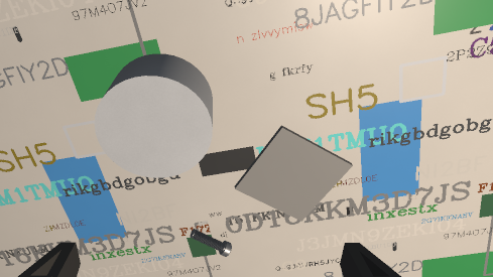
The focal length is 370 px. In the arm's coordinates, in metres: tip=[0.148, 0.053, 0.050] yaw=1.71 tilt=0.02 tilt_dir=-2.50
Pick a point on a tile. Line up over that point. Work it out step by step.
Tile: at (292, 173)
Going straight down, the gripper lands at: (212, 136)
Gap right in the image ≈ 0.048 m
Gap up in the image ≈ -0.042 m
Image right, in the arm's axes = (cos(yaw), sin(yaw)) = (cos(1.71), sin(1.71)) = (-0.139, 0.990)
Image up, in the arm's axes = (-sin(yaw), cos(yaw)) = (-0.990, -0.139)
Move = gap right * image right + gap up * image up = 0.048 * (-0.139, 0.990) + (-0.042) * (-0.990, -0.139) = (0.035, 0.053) m
New position = tip + move = (0.148, 0.053) + (0.035, 0.053) = (0.183, 0.106) m
Length of the move = sqrt(0.035^2 + 0.053^2) = 0.064 m
Lined up before the move (within 0.02 m)? 0.064 >= 0.02, so no
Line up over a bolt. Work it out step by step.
Bolt: at (212, 242)
Going straight down, the gripper lands at: (212, 136)
Gap right in the image ≈ 0.000 m
Gap up in the image ≈ -0.095 m
Image right, in the arm's axes = (cos(yaw), sin(yaw)) = (cos(1.71), sin(1.71)) = (-0.139, 0.990)
Image up, in the arm's axes = (-sin(yaw), cos(yaw)) = (-0.990, -0.139)
Move = gap right * image right + gap up * image up = 0.000 * (-0.139, 0.990) + (-0.095) * (-0.990, -0.139) = (0.094, 0.013) m
New position = tip + move = (0.148, 0.053) + (0.094, 0.013) = (0.242, 0.066) m
Length of the move = sqrt(0.094^2 + 0.013^2) = 0.095 m
Lined up before the move (within 0.02 m)? 0.095 >= 0.02, so no
